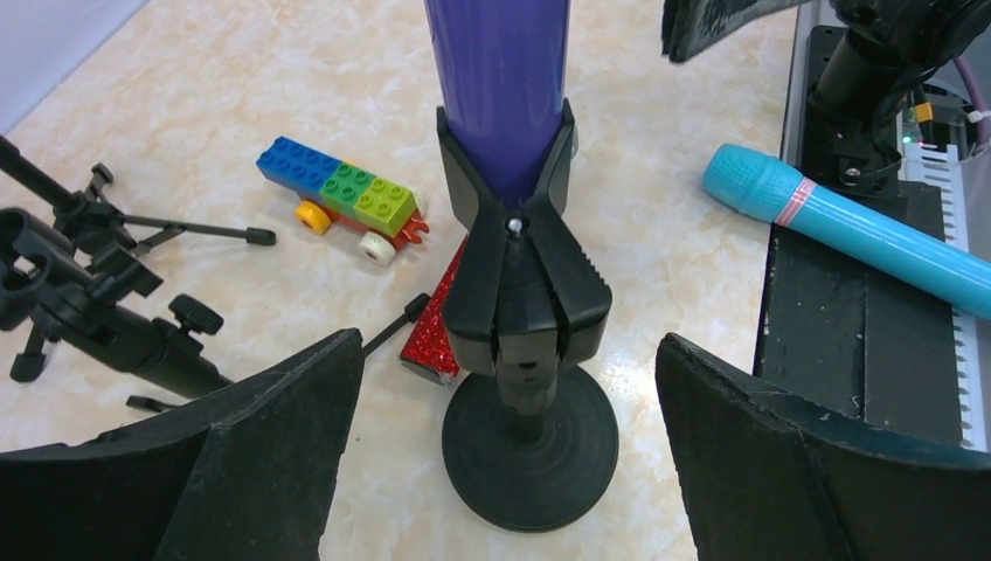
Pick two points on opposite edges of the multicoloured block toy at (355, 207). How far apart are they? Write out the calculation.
Real size ≈ 14.3 cm
Edge pixels: (257, 160), (421, 239)
Size in pixels = sqrt((421 - 257)^2 + (239 - 160)^2) = 182 px
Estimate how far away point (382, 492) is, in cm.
31.1
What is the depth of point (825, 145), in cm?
40.4
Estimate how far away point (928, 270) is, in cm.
32.3
